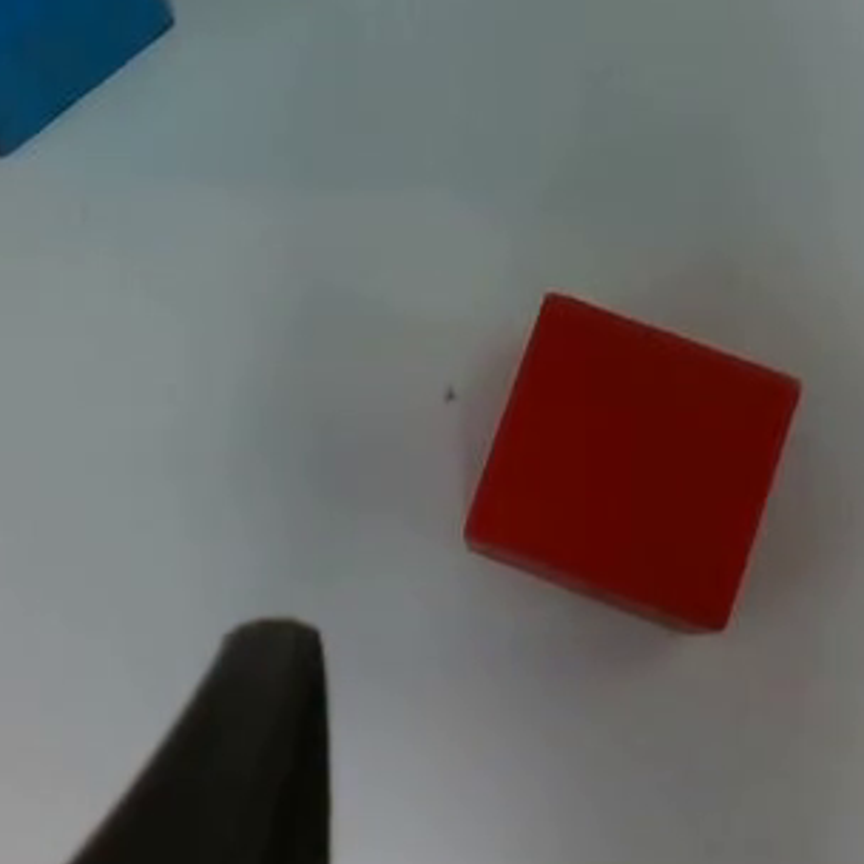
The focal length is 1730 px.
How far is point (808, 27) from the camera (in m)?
0.38
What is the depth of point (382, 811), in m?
0.34
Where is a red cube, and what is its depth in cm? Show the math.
Pixel: (626, 478)
Opposite edges: (589, 593), (680, 336)
Size in the image = √((680 − 589)² + (593 − 336)²) = 273 px
Real size ≈ 4.9 cm
Distance from the camera = focal length × real size ÷ size in the image = 1730 × 4.9 ÷ 273 = 31.1 cm
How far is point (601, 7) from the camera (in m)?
0.38
